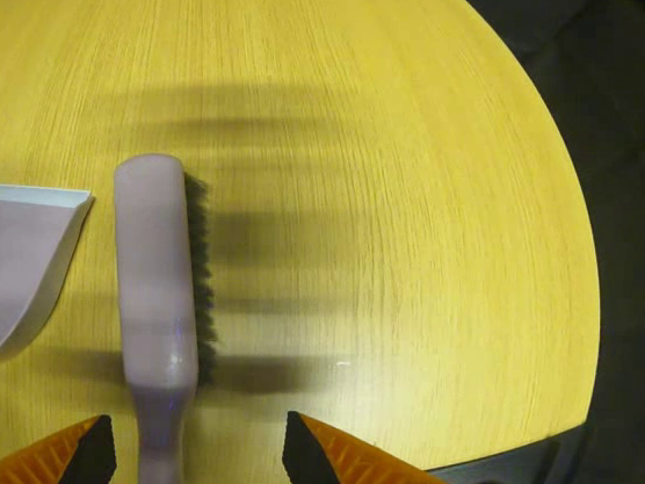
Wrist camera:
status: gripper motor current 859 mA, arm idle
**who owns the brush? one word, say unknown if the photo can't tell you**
Unknown

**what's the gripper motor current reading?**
The gripper motor current is 859 mA.

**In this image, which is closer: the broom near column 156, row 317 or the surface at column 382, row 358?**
broom near column 156, row 317

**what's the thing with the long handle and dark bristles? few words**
a hand brush

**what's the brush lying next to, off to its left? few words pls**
a dustpan

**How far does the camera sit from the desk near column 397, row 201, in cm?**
22.3

